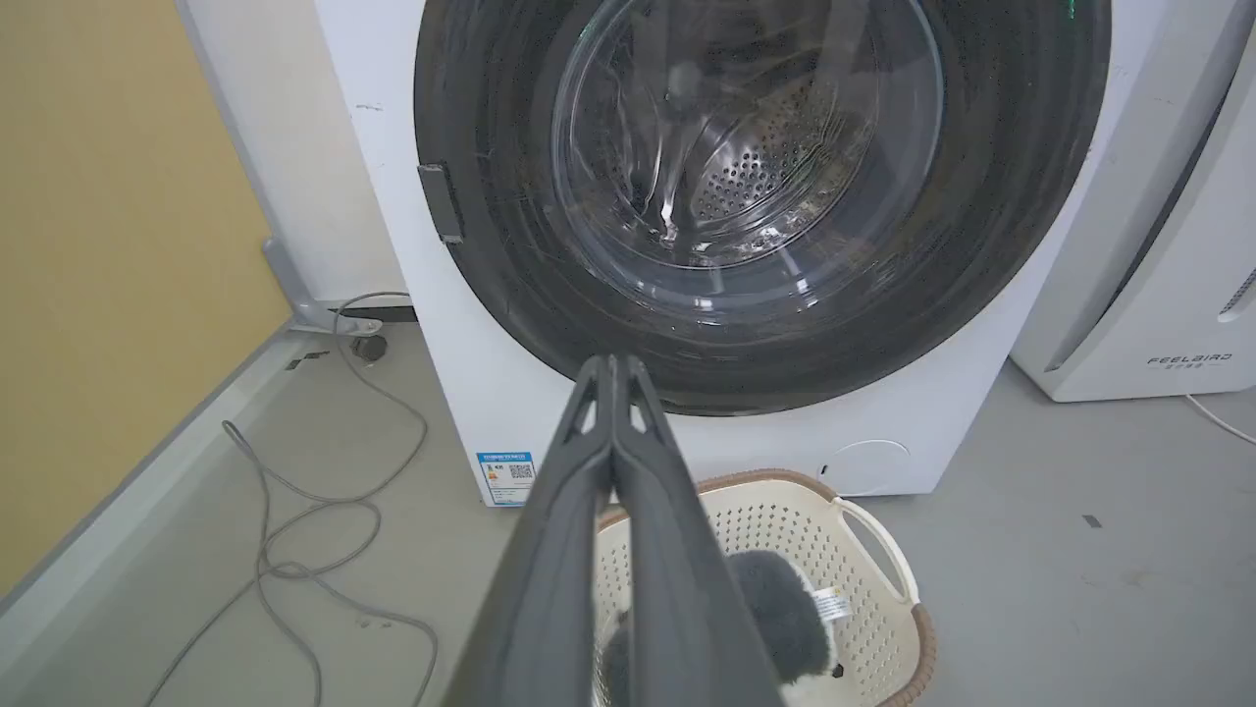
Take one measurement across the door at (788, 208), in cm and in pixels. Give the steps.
Real span ≈ 48.2 cm
Edge pixels: (429, 208), (1060, 208)
Span in pixels = 1060 − 429 = 631 px
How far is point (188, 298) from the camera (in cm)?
77.9
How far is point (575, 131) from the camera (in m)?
0.392
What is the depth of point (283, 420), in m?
0.884
